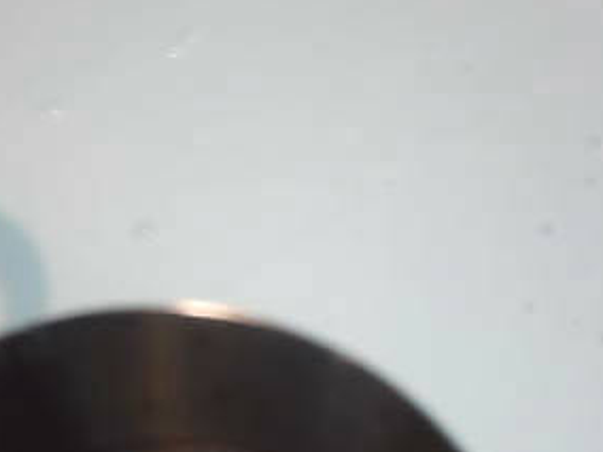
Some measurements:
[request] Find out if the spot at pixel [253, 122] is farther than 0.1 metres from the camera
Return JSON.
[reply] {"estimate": true}
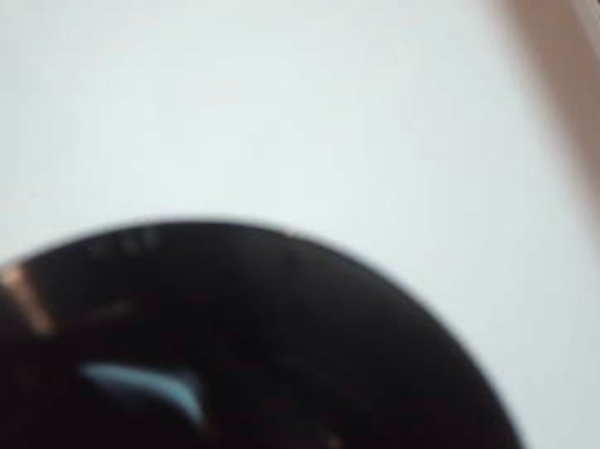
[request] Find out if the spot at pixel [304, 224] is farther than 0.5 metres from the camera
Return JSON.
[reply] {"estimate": false}
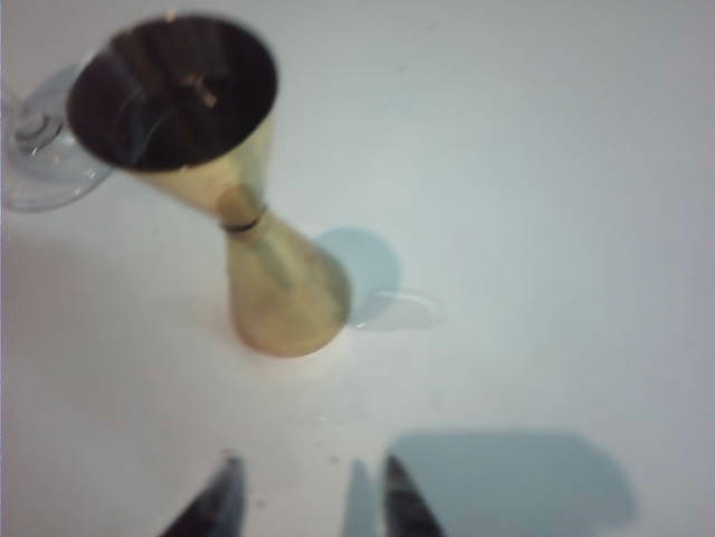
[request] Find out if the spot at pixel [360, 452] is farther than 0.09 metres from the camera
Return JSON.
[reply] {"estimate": true}
